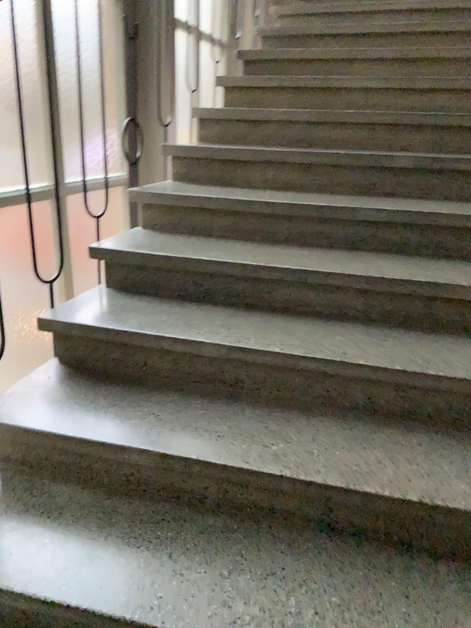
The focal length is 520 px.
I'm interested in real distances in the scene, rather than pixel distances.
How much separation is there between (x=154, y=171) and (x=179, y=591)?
163 cm

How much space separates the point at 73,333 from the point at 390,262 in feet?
3.40

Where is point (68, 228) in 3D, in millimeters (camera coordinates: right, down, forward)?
(-702, -334, 2201)

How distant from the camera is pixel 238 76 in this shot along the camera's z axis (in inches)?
114

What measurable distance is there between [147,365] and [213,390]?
216 millimetres

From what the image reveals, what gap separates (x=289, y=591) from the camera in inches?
41.1

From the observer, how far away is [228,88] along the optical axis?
9.27 ft

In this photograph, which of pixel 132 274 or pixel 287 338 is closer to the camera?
pixel 287 338

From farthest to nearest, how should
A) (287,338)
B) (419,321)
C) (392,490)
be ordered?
(419,321) > (287,338) > (392,490)

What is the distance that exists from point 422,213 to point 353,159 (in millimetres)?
517

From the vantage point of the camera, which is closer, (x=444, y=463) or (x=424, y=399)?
(x=444, y=463)

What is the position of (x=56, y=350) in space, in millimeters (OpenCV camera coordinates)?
(-560, 137, 1636)

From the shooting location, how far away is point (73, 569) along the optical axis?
107 centimetres

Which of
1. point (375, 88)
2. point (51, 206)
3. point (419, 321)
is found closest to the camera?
point (419, 321)

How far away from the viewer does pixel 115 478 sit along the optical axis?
133 cm

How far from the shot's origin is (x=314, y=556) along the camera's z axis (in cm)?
113

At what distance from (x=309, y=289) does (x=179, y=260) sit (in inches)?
17.4

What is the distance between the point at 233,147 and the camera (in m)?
2.30

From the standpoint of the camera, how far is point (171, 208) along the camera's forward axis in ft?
6.69

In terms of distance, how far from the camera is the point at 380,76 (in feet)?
8.54

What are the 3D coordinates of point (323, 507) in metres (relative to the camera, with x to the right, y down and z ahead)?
(0.21, 0.47, 1.21)

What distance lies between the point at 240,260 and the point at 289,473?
0.77 meters

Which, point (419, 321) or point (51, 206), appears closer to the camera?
point (419, 321)
